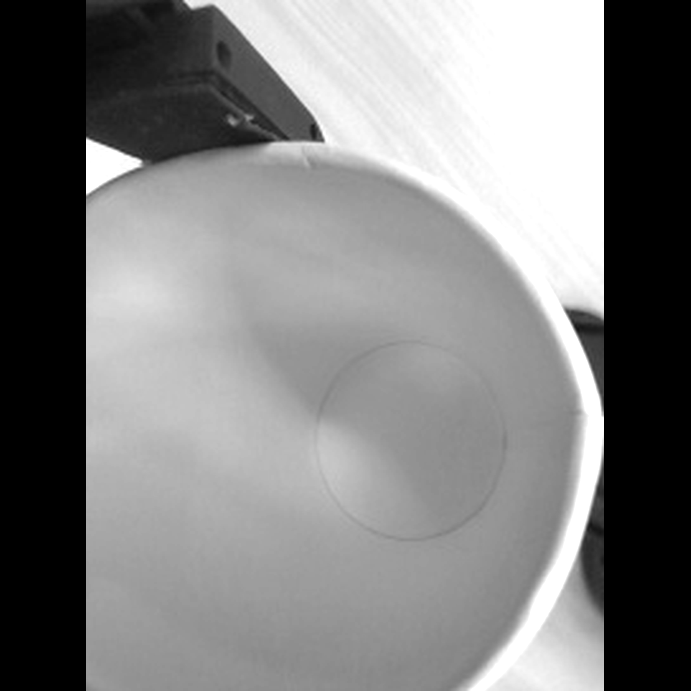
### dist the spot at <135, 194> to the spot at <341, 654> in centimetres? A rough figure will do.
~7 cm.

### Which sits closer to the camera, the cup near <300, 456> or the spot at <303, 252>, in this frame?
The spot at <303, 252>.

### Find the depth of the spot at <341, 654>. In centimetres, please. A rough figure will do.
~8 cm.

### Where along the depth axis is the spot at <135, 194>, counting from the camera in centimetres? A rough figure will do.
~8 cm.

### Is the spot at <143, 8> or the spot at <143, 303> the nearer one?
The spot at <143, 8>.

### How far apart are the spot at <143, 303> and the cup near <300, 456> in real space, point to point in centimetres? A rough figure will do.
~5 cm.

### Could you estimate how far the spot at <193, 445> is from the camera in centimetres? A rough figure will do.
~11 cm.

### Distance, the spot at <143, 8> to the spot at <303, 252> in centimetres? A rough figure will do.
~4 cm.

